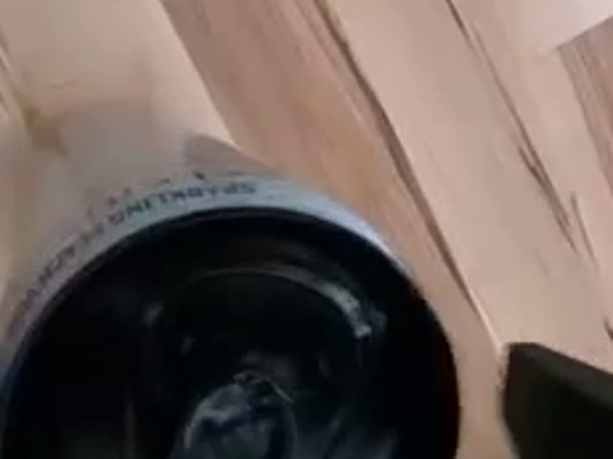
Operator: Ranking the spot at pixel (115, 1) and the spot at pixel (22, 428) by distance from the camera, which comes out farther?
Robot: spot at pixel (115, 1)
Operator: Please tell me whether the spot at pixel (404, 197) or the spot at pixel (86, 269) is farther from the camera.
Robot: spot at pixel (404, 197)
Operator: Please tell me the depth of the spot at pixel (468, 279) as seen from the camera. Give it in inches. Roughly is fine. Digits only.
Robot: 11
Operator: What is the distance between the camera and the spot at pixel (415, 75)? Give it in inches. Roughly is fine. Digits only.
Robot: 10
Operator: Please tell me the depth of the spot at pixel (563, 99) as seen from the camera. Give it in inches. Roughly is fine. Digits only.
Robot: 11
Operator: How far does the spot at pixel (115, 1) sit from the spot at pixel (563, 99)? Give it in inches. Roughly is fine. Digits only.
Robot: 6
